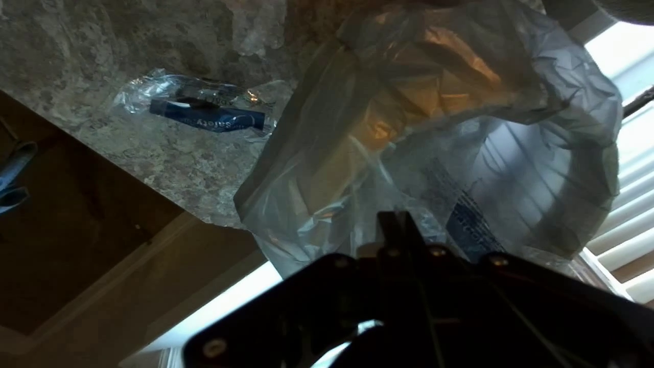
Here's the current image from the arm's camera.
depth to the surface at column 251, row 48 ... 14.2 inches
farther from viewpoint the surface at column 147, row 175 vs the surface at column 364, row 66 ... the surface at column 147, row 175
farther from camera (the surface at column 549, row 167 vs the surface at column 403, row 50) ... the surface at column 549, row 167
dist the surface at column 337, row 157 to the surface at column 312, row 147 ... 1.1 inches
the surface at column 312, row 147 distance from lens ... 9.6 inches
